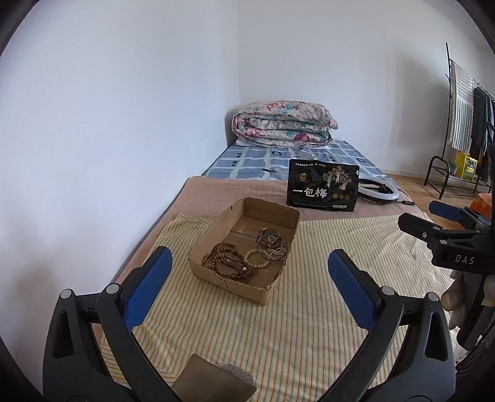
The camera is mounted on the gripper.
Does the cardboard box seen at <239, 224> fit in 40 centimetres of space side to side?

yes

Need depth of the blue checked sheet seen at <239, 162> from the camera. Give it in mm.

1043

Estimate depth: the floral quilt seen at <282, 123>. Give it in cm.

124.0

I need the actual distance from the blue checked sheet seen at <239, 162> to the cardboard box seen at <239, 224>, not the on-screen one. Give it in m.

0.589

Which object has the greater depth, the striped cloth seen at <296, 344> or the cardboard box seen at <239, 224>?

cardboard box

